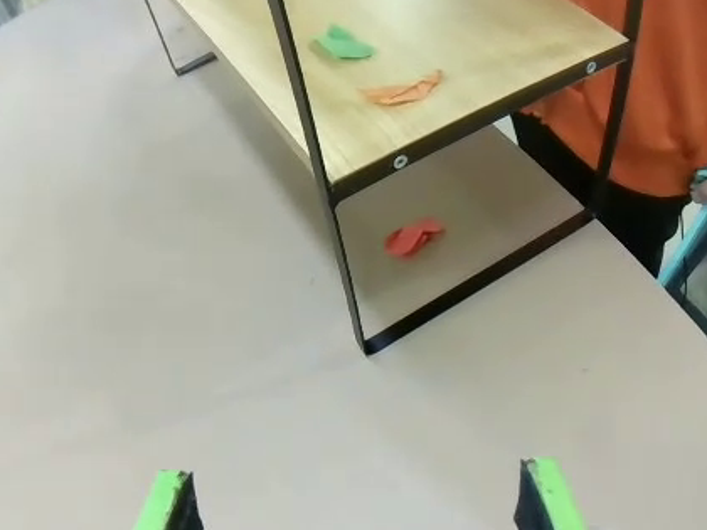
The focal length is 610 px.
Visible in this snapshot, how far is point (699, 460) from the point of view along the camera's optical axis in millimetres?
312

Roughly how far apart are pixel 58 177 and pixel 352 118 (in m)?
0.43

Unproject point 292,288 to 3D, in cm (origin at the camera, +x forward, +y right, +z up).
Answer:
(44.5, -4.5, -1.7)

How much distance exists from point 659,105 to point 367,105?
35.2cm

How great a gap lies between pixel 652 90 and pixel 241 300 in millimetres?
403

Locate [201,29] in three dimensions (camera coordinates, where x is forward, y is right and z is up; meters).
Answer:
(0.382, -0.099, 0.158)

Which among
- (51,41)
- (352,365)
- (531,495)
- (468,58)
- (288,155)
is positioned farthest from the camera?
(51,41)

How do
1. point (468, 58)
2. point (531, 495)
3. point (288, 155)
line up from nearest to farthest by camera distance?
point (531, 495) → point (468, 58) → point (288, 155)

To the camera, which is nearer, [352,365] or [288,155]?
[352,365]

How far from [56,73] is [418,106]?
0.64 m

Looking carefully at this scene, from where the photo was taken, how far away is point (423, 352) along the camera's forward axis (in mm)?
395

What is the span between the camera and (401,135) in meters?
0.28

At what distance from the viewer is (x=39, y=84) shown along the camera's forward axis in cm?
72.5

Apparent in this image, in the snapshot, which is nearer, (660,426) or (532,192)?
(660,426)

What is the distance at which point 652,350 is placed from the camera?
0.36 metres

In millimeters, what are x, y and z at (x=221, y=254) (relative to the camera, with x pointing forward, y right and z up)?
(479, -104, 9)

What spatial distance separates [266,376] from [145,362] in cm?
10.0

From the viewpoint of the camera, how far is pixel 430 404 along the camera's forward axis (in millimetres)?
373

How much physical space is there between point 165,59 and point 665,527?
2.195ft

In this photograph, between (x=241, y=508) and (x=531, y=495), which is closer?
(x=531, y=495)

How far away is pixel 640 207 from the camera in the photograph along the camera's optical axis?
2.152 feet

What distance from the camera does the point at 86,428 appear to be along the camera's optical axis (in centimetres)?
41.3

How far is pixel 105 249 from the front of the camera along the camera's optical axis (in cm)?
51.5
